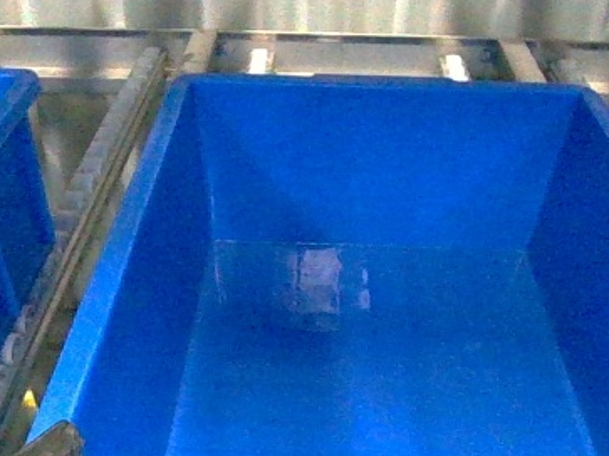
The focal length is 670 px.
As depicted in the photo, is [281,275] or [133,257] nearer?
[133,257]

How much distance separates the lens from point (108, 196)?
0.667 metres

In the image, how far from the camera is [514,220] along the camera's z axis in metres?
0.668

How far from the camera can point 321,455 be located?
1.571 ft

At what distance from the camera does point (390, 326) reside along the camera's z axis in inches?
23.48

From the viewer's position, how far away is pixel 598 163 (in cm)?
55.4

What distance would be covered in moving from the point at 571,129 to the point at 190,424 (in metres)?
0.421

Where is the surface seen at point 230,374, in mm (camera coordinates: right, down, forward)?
(-61, 121, 543)

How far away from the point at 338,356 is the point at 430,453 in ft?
0.389

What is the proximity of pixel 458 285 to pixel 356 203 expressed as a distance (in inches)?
5.02

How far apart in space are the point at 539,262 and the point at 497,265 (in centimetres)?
4.3

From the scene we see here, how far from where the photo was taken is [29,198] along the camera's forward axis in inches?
23.47

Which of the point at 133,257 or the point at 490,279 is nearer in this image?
the point at 133,257

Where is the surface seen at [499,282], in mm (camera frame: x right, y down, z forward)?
(188, 54, 652)

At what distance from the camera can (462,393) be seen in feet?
1.741

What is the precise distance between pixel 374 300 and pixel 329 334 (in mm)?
64

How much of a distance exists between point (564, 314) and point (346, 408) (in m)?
0.211

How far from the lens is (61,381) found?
0.330 meters

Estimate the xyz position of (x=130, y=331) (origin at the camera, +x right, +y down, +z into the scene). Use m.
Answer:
(-0.108, 0.064, 0.408)

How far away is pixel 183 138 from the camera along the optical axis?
1.941 ft
